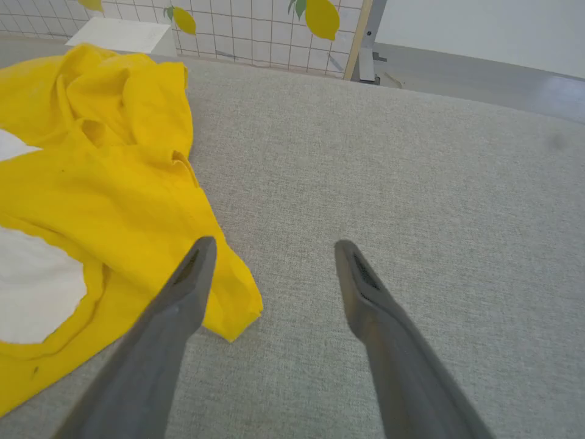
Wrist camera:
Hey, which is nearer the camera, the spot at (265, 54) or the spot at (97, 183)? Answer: The spot at (97, 183).
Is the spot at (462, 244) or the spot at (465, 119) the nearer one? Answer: The spot at (462, 244).
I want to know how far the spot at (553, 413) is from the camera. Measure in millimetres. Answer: Approx. 162 mm.
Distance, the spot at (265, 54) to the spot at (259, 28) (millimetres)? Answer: Approx. 65 mm.
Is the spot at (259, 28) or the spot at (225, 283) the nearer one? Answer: The spot at (225, 283).
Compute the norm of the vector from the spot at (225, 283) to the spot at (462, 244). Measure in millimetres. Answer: Approx. 154 mm.
